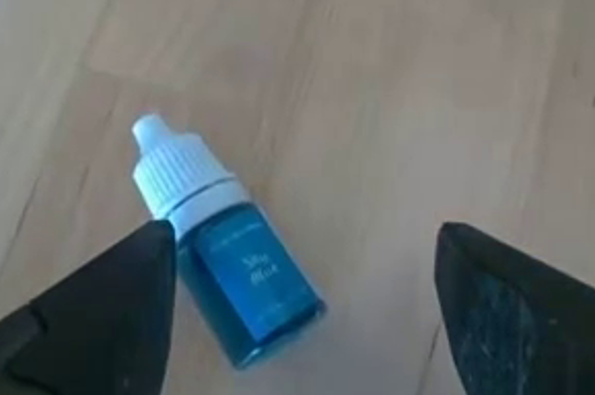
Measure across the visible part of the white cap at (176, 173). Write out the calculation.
Real size ≈ 1.5 cm
Edges: (145, 202), (207, 147)
Apparent size = √((207 − 145)² + (202 − 147)²) = 83 px
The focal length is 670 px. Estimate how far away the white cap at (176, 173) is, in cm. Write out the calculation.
Distance from the camera = focal length × real size ÷ apparent size = 670 × 1.5 ÷ 83 = 12.1 cm
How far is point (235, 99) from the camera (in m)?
0.14
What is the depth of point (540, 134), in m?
0.13
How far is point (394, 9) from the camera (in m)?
0.14
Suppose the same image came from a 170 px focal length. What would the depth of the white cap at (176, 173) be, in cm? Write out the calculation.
Distance from the camera = focal length × real size ÷ apparent size = 170 × 1.5 ÷ 83 = 3.1 cm
